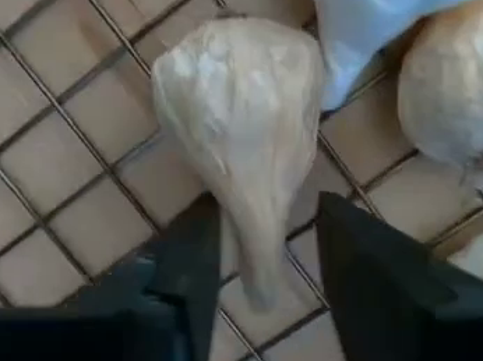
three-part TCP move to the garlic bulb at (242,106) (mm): 9 left; 29 up; 9 back
